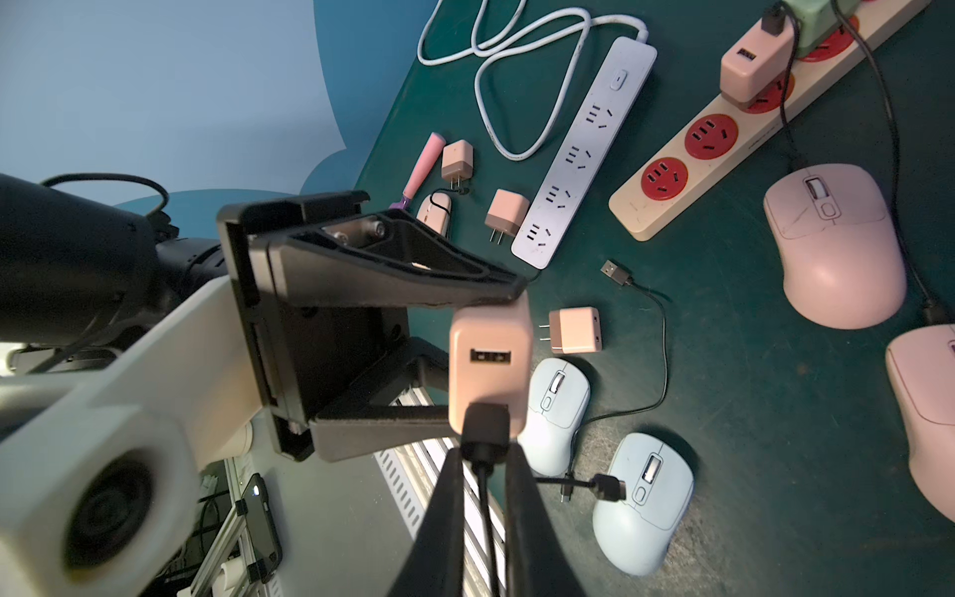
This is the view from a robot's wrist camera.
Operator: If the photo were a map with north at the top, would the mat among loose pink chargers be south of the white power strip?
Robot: Yes
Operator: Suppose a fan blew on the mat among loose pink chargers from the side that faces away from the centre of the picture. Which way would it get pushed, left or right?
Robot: Left
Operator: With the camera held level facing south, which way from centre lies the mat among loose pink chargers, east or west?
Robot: West
